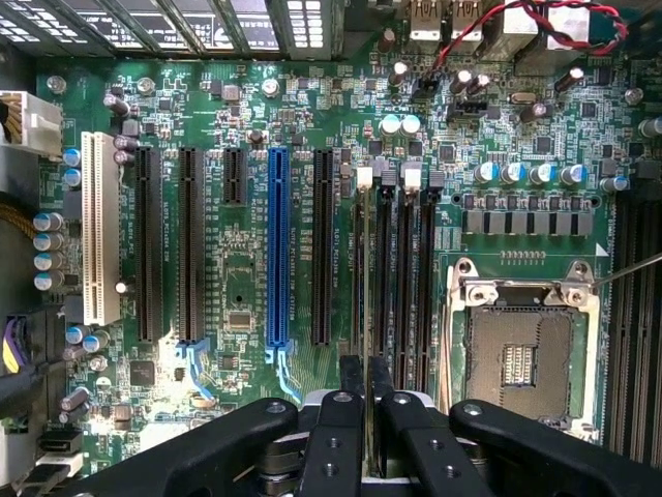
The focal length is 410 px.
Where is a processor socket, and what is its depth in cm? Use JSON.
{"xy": [522, 353], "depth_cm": 19.5}
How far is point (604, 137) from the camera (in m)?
0.190
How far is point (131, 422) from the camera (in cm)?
19.7
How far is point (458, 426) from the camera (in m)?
0.098
